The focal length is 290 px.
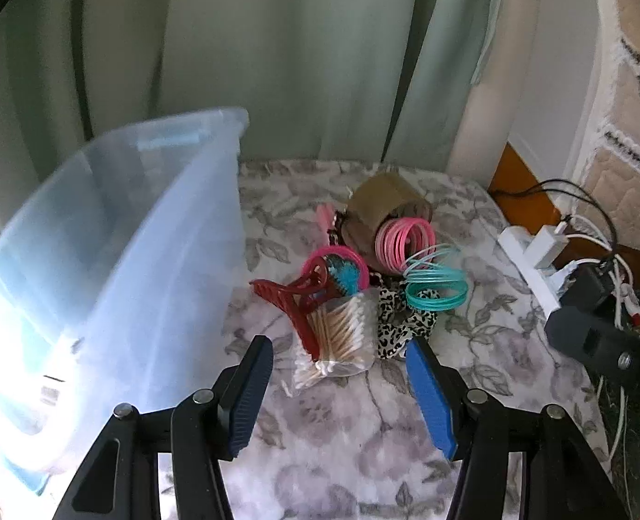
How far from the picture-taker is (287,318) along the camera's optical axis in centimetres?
28.1

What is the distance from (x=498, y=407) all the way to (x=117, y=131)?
0.407m

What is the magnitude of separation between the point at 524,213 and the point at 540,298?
16.1 centimetres

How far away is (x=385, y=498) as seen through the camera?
0.507 feet

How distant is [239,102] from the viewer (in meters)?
0.395

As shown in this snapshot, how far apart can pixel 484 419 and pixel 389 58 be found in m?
0.429

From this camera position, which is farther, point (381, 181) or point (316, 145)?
point (316, 145)

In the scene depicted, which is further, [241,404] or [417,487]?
[417,487]

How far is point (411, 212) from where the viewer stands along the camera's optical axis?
30.1 centimetres

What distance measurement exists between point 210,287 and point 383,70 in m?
0.368

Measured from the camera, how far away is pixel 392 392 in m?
0.225

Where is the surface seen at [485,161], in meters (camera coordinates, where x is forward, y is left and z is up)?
(0.473, -0.323, 0.196)

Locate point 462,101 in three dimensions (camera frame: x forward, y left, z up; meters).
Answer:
(0.381, -0.234, 0.268)

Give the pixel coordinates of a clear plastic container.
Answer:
(122, 247)

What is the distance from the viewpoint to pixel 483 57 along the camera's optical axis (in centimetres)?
27.7

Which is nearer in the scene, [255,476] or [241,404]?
[241,404]

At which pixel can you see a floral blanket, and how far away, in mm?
(348, 451), 188 mm

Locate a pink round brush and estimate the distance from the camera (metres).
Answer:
(339, 270), 0.283 metres

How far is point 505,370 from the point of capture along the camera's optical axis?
0.747 ft

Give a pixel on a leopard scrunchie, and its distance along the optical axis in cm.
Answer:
[402, 326], 24.5 cm

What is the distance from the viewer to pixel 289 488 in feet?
0.537
